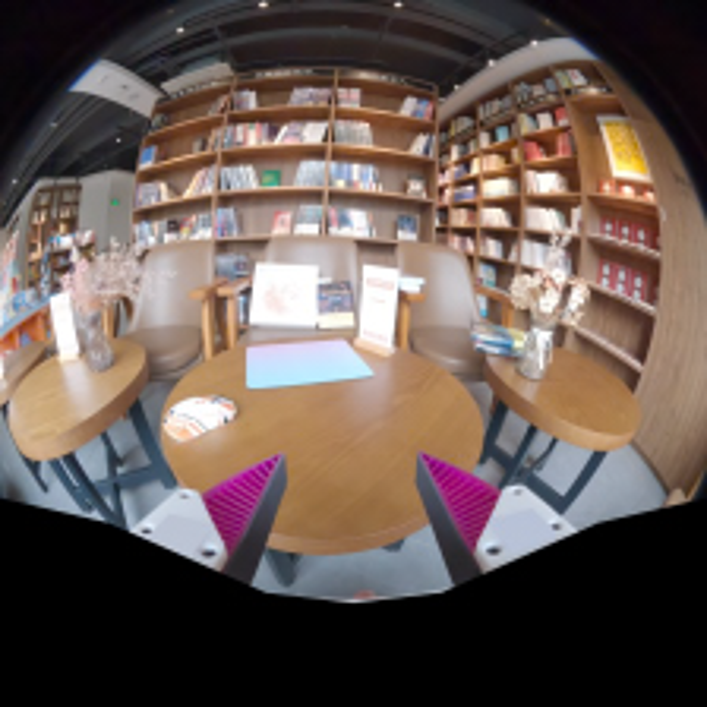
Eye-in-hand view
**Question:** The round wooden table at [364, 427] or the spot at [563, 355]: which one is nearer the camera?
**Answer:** The round wooden table at [364, 427].

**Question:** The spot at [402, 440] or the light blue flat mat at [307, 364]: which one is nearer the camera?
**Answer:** The spot at [402, 440].

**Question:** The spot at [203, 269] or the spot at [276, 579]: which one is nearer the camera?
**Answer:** The spot at [276, 579].

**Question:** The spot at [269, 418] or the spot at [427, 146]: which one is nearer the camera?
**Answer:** The spot at [269, 418].

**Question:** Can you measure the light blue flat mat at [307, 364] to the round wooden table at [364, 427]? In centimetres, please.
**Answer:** 23.4 centimeters.

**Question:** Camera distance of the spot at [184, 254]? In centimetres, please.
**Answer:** 110.1 centimeters.

